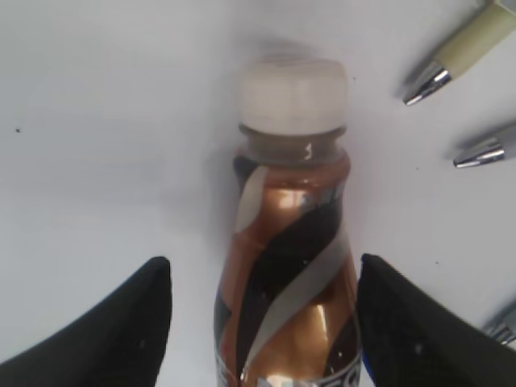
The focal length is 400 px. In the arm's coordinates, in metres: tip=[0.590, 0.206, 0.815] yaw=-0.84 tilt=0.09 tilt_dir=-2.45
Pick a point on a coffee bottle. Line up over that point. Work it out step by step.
Coffee bottle: at (286, 266)
Going straight down, the gripper lands at: (266, 275)
Gap right in the picture ≈ 0.006 m
Gap up in the picture ≈ 0.004 m
Picture right, in the arm's axes = (cos(yaw), sin(yaw)) = (cos(-0.84), sin(-0.84)) = (0.667, -0.745)
Picture up, in the arm's axes = (-sin(yaw), cos(yaw)) = (0.745, 0.667)
Move = gap right × picture right + gap up × picture up = 0.006 × (0.667, -0.745) + 0.004 × (0.745, 0.667) = (0.007, -0.002) m
Target = tip + move = (0.590, 0.206) + (0.007, -0.002) = (0.597, 0.204) m
Length of the move = √(0.007² + (-0.002)²) = 0.007 m
Lined up to begin with (within 0.02 m)? 0.007 < 0.02, so yes
